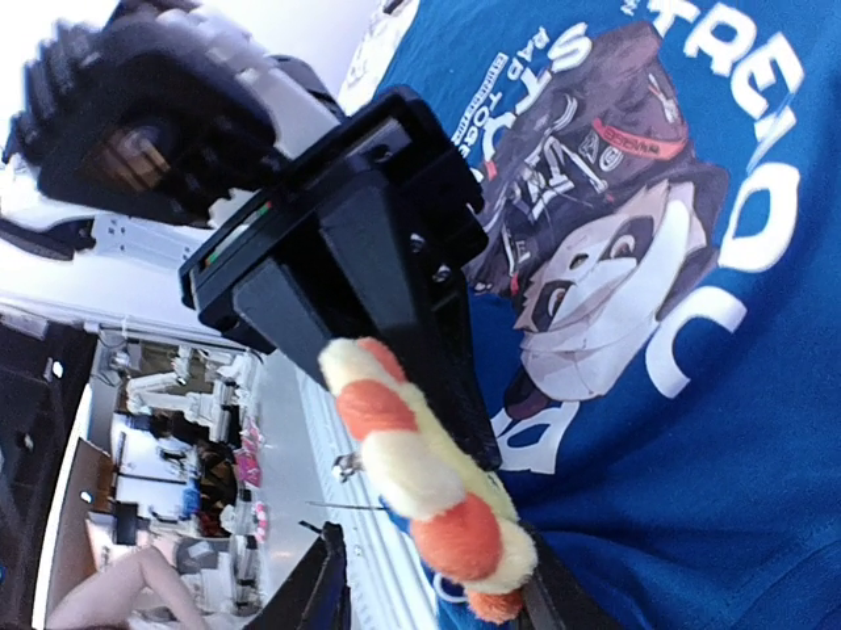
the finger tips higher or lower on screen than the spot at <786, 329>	lower
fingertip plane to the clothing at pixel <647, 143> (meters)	0.102
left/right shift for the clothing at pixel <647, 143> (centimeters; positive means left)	-8.7
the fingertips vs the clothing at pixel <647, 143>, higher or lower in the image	lower
